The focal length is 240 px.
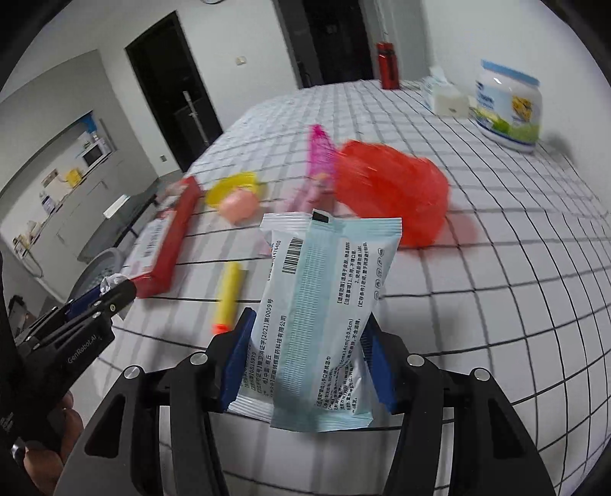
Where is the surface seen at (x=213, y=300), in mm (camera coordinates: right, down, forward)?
(-86, 36, 201)

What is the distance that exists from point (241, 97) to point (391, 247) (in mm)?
2480

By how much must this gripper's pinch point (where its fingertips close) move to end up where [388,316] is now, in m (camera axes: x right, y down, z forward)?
(0.056, 0.003, 0.026)

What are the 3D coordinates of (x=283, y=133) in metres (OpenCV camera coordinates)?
(-0.050, -0.271, 0.448)

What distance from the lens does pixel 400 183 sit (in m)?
0.158

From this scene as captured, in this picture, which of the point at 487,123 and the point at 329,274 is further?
the point at 487,123

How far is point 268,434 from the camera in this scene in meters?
0.119

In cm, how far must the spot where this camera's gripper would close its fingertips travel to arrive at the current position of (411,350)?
7.1

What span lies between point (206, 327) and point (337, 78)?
3.655 meters

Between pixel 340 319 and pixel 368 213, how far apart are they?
0.113 meters

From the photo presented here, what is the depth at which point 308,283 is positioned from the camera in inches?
3.75

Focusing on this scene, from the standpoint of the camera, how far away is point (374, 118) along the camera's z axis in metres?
0.400

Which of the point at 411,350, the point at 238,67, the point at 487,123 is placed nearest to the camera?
the point at 411,350

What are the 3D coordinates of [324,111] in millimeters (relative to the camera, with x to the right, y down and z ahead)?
(44, -377, 508)

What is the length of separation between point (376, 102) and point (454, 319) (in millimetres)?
596

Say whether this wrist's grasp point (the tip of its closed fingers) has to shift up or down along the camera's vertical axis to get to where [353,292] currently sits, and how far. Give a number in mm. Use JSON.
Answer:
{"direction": "up", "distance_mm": 23}

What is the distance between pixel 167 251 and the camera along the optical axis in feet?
0.772

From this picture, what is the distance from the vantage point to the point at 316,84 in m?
2.636

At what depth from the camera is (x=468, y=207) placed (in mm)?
203

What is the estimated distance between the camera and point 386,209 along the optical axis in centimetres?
16.4

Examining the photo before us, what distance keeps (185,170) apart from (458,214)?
3.196 metres

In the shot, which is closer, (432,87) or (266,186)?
(266,186)

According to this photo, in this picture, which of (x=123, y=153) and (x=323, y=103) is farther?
(x=123, y=153)

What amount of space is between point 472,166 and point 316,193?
231 mm

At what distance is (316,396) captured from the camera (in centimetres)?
8.9

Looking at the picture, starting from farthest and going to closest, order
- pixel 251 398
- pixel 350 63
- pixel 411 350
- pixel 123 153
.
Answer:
pixel 350 63 → pixel 123 153 → pixel 411 350 → pixel 251 398

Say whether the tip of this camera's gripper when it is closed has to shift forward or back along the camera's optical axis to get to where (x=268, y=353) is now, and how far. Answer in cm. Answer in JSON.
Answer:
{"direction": "back", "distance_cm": 3.8}
